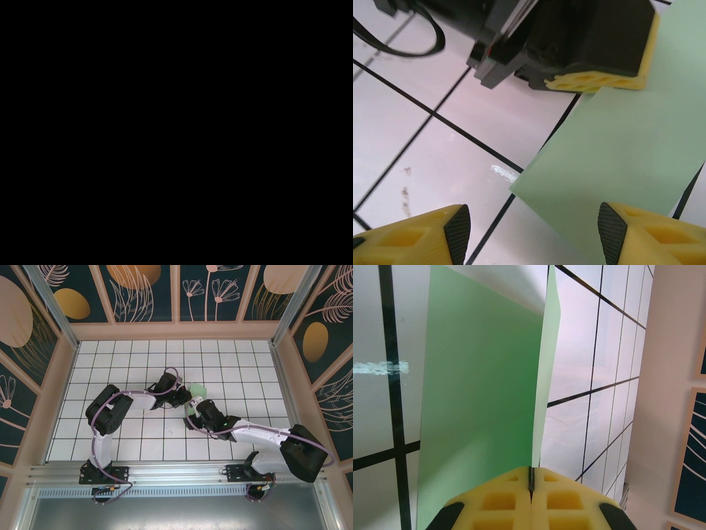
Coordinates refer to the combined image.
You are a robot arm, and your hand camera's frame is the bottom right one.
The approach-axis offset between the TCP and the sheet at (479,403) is 0.03 m.
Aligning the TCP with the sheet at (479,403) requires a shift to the left.
